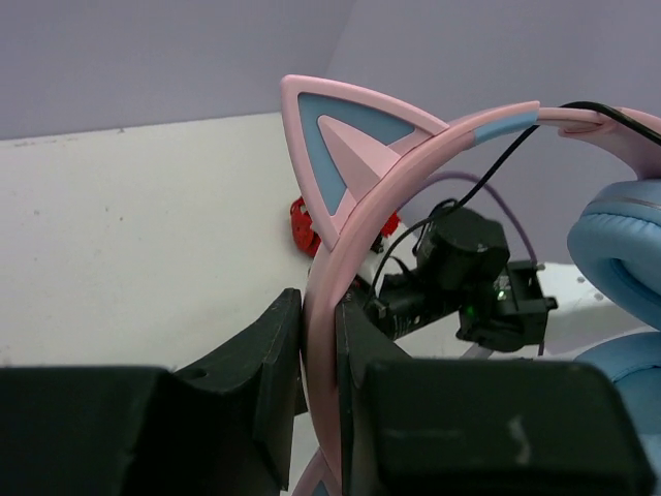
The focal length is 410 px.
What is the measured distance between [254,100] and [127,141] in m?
0.31

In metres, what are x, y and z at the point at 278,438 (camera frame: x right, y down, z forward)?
(-0.012, 0.040, 0.087)

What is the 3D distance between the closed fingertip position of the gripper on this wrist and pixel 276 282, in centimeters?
52.5

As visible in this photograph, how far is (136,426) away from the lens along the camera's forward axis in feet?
0.11

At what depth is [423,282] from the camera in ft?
1.19

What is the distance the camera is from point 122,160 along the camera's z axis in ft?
2.30

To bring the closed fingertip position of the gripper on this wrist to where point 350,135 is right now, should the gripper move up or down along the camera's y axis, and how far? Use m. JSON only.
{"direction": "up", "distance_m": 0.053}

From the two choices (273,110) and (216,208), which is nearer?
(216,208)

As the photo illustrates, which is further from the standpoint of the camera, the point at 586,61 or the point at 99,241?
the point at 586,61

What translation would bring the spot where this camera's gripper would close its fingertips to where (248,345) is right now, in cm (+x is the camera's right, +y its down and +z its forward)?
(-1.4, 0.5, -5.7)

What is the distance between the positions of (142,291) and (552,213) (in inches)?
27.84

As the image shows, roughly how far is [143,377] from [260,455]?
41 mm

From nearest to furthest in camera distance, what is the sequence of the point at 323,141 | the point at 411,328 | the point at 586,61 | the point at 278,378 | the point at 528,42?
the point at 278,378
the point at 323,141
the point at 411,328
the point at 586,61
the point at 528,42

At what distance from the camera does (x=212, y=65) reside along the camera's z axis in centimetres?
77.6

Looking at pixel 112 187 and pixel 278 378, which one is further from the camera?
pixel 112 187

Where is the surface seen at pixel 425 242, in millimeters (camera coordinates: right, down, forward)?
(80, -10, 351)

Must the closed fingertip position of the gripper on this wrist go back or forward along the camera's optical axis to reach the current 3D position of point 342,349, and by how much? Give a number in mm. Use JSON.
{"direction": "back", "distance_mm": 60}

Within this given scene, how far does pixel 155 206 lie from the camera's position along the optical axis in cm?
66.7

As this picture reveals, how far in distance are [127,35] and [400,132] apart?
2.243 feet

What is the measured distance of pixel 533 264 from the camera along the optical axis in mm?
399

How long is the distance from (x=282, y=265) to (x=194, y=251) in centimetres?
14.6

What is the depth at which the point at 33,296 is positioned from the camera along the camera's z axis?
0.50 meters

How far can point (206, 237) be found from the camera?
668 mm

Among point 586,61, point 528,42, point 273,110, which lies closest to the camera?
point 586,61

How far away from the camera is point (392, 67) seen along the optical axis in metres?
0.88

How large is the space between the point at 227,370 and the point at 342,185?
7.0 cm

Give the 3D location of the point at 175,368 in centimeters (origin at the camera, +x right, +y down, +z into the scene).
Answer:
(-20.3, 14.8, 51.5)
